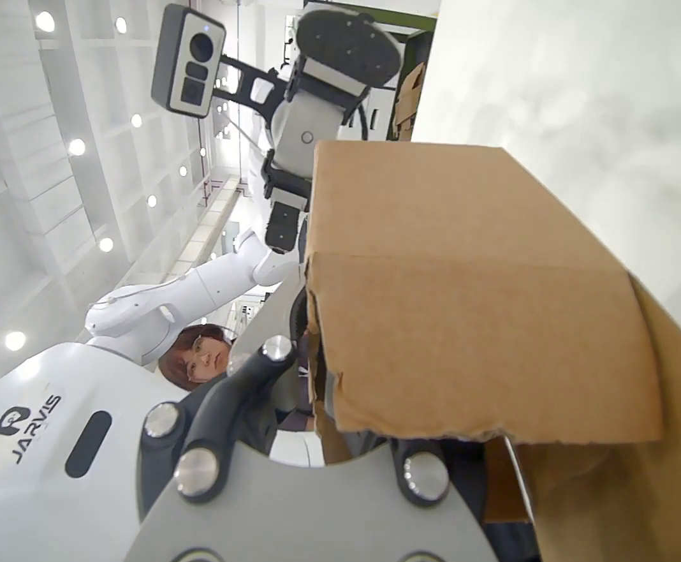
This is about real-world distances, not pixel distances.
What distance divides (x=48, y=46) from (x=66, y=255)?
265.3 centimetres

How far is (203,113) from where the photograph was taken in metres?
0.212

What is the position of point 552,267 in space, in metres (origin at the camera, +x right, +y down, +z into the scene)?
(0.052, -0.003, 0.075)

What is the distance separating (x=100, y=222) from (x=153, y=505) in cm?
573.9

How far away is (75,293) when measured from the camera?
4.006m

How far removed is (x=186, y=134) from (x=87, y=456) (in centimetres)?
714.5

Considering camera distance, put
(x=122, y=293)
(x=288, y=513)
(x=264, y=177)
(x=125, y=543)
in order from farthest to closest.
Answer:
(x=122, y=293) → (x=125, y=543) → (x=264, y=177) → (x=288, y=513)

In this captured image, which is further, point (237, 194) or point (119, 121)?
point (237, 194)

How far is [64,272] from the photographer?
3723 millimetres

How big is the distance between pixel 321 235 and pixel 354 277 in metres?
0.016

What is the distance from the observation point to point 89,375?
0.350 metres

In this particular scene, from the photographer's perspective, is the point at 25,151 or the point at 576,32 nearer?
the point at 576,32

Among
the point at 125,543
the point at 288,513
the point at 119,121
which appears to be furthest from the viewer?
the point at 119,121

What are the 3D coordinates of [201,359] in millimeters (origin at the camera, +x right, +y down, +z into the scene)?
(-435, 243, 933)

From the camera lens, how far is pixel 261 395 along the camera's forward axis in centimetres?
7.6

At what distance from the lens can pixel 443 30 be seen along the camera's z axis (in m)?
0.463

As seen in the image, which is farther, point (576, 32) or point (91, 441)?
point (91, 441)

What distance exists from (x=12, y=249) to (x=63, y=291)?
0.771 metres

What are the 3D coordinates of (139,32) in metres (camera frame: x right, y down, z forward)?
(-3.322, -4.112, 4.371)

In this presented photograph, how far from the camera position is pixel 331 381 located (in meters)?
0.065

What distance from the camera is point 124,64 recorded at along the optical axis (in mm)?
4188

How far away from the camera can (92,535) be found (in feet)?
0.892

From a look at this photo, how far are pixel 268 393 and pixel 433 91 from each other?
23.12 inches
